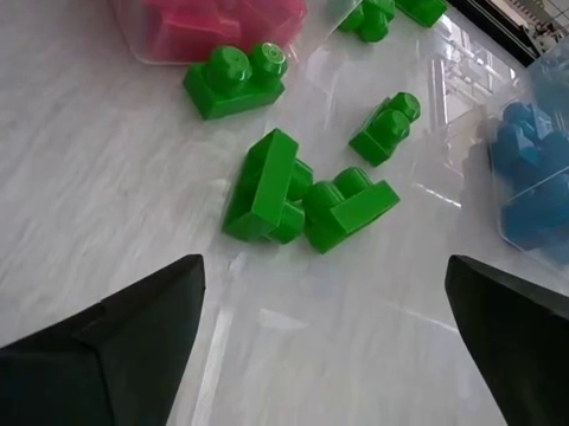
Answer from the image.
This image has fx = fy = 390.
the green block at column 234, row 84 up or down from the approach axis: up
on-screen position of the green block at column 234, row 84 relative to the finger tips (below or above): above
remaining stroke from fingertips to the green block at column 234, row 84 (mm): 153
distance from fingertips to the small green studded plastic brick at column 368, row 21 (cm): 34.3
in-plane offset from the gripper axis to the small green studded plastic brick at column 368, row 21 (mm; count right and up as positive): [68, 101]
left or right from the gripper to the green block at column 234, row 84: left
